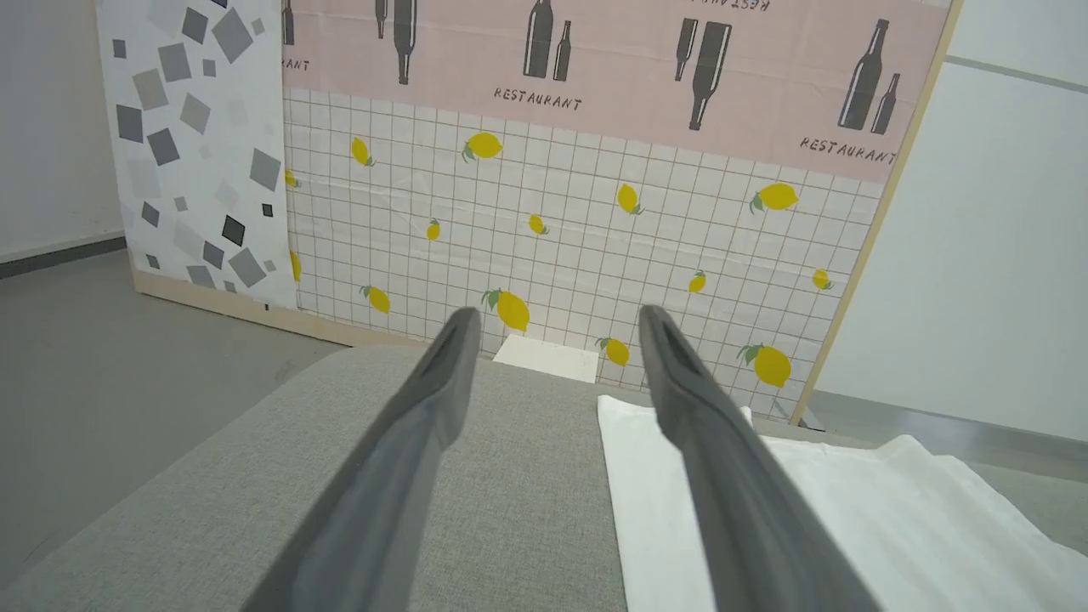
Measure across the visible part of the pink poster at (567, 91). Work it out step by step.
Actual size ≈ 114.4 cm
Endpoints: (327, 91), (920, 91)
Size in the image = 920 - 327 = 593 px
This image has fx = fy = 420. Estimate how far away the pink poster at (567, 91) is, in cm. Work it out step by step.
Depth = focal length × actual size / size in the image = 420 × 114.4 / 593 = 81.0 cm
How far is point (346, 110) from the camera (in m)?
0.887
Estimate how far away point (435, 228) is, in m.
0.944
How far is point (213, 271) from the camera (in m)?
1.108
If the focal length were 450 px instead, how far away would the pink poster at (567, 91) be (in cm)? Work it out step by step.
Depth = focal length × actual size / size in the image = 450 × 114.4 / 593 = 86.8 cm
